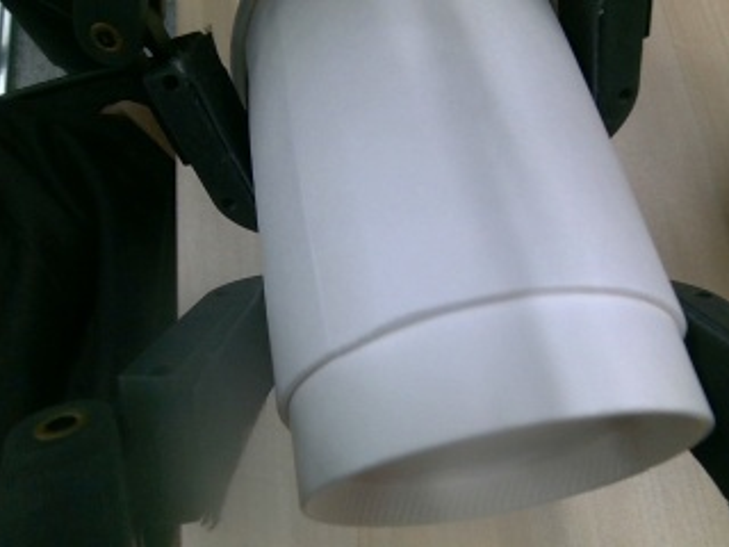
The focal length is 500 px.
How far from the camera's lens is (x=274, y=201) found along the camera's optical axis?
0.075m

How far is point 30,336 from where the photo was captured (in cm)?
20.8

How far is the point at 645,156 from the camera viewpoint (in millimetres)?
162

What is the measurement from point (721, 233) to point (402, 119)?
14.1 cm

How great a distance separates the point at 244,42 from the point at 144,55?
19 mm

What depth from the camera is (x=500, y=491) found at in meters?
0.089

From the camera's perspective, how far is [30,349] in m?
0.207

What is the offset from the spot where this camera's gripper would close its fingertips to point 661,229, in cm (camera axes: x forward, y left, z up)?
(4.4, -7.9, 2.3)

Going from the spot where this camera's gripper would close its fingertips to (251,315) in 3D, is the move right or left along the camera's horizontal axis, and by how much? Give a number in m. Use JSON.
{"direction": "left", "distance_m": 0.036}

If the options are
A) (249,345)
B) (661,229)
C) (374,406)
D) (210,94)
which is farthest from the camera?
(661,229)

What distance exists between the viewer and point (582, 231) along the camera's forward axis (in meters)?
0.058

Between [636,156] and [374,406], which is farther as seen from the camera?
[636,156]

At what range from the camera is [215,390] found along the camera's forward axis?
0.219ft

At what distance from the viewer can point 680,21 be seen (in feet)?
0.562

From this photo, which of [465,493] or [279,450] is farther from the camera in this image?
[279,450]

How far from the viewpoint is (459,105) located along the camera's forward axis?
2.51 inches

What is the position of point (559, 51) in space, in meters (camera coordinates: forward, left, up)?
(0.074, -0.030, 0.034)

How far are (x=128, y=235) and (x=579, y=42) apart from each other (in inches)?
8.44

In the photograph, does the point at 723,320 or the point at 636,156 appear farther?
the point at 636,156

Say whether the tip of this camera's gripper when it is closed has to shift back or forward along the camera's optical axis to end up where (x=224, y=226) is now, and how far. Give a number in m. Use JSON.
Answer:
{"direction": "forward", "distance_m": 0.068}

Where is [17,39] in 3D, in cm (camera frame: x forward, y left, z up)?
(107.3, 70.6, 47.8)

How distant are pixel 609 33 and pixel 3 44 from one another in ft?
4.354

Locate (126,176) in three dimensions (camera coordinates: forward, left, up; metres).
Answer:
(0.258, 0.118, 0.048)

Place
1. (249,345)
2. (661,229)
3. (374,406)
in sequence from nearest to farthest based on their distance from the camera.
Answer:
1. (374,406)
2. (249,345)
3. (661,229)

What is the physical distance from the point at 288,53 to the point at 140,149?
0.739 feet

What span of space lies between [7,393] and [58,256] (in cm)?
5.8

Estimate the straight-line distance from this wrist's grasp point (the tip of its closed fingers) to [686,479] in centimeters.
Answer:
9.5
